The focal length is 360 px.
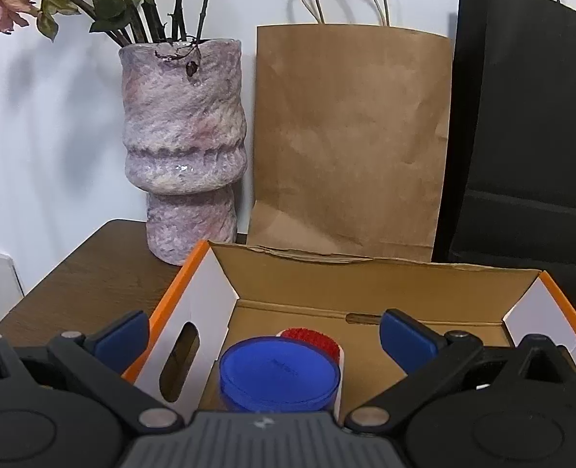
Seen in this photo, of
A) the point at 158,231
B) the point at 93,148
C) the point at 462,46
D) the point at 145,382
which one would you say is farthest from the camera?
the point at 93,148

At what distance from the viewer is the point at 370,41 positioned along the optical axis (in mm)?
305

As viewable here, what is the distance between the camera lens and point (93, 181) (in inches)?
19.37

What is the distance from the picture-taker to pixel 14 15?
20.4cm

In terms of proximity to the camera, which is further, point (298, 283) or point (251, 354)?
point (298, 283)

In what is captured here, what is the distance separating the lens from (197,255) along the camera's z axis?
0.287 m

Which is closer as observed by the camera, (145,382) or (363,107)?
(145,382)

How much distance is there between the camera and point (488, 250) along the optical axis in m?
0.322

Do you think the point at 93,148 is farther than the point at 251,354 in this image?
Yes

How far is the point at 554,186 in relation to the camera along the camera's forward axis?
0.281 metres

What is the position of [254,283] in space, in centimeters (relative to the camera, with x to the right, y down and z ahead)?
(-3.1, 4.5, 32.7)

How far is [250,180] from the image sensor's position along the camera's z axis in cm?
42.8

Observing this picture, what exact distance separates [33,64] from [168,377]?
1.703 feet

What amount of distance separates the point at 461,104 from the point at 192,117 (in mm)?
256

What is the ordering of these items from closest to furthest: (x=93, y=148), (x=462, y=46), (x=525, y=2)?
(x=525, y=2) → (x=462, y=46) → (x=93, y=148)

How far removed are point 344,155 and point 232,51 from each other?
0.147 meters

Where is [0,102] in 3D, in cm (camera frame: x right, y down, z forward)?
(-49.6, -22.7, 45.0)

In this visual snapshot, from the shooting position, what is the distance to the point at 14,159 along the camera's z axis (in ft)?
1.639

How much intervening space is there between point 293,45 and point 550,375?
350 mm

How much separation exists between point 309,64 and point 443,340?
1.008 ft

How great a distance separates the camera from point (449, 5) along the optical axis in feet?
1.028

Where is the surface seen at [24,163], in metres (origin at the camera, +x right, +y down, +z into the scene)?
(-0.458, -0.120, 0.500)

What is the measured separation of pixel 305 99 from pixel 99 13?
0.225 meters
